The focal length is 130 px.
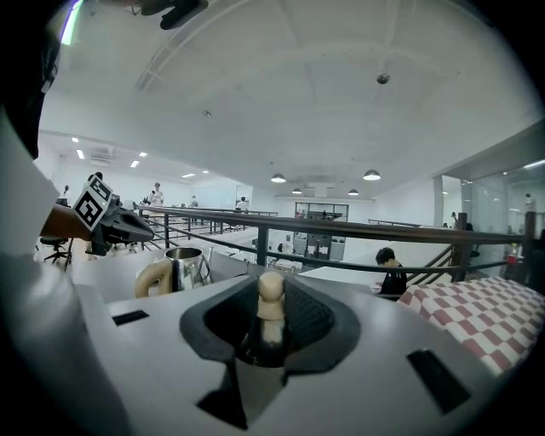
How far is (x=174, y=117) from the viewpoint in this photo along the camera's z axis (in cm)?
208.8

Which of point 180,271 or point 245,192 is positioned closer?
point 180,271

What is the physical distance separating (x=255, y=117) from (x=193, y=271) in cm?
367.4

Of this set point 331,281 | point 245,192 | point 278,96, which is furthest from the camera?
point 245,192

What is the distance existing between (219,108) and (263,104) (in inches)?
41.36

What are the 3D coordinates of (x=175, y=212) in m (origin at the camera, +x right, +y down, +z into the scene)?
(-1.084, -0.038, 1.243)

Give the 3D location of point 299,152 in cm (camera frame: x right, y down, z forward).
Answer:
(96.4, -230.0, 437.2)

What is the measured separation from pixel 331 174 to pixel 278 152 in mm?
2905

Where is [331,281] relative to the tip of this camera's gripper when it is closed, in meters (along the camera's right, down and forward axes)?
(0.288, 0.260, 0.439)

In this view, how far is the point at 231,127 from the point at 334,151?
3.371 meters

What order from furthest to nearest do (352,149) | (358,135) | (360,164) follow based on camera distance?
(360,164), (352,149), (358,135)

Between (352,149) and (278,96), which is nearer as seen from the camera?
(278,96)

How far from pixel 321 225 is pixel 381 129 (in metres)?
3.884

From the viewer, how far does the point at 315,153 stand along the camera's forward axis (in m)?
4.292

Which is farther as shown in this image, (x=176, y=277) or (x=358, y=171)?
(x=358, y=171)

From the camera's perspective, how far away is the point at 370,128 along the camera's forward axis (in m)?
2.511

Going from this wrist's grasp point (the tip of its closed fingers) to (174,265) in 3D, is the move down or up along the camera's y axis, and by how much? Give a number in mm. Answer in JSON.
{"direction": "down", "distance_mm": 60}

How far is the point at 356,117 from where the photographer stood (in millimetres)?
2336

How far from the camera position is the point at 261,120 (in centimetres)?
291.9

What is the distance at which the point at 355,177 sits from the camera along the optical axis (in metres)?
5.293

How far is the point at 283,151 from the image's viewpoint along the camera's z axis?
4325mm

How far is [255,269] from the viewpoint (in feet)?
2.102

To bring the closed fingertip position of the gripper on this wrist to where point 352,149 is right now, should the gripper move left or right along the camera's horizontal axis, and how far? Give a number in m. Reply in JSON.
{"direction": "right", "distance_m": 2.612}

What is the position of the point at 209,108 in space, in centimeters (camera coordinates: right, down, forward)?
(-147.3, -251.7, 231.9)

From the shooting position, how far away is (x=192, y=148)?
3037mm

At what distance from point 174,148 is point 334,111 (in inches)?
162.74

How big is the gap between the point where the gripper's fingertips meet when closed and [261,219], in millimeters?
698
